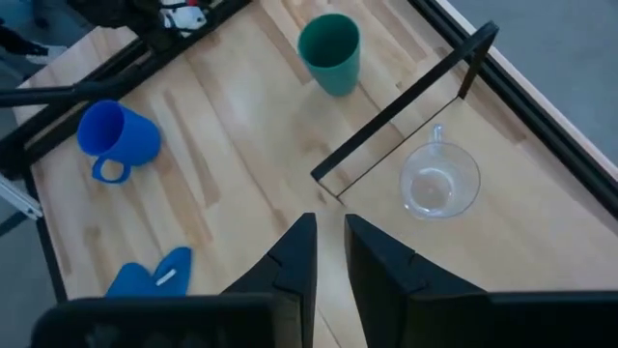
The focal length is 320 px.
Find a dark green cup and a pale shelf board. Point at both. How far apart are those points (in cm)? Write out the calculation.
Dark green cup: pixel (329, 53), depth ≈ 43.9 cm
Pale shelf board: pixel (541, 241), depth ≈ 33.7 cm
Gap across the image ≈ 32.7 cm
Depth gap = 43.9 − 33.7 = 10.2 cm
Straight-line distance = √(gap across the image² + depth gap²) = √(32.7² + 10.2²) = 34.3 cm
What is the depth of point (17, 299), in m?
0.547
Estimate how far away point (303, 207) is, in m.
0.456
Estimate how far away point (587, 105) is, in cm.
116.5
